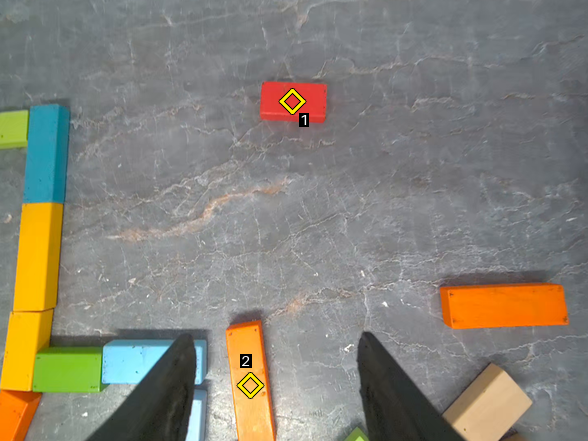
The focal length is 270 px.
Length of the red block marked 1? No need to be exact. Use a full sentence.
Tip to tip, the red block marked 1 measures about 0.06 metres.
